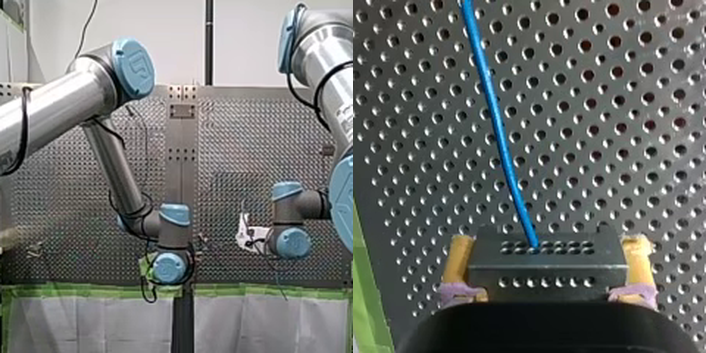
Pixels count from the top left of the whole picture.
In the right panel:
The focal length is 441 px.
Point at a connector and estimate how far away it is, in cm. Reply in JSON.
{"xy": [546, 268], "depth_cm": 11.1}
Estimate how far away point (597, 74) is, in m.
0.308
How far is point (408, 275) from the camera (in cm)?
41.5
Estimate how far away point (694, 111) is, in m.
0.306
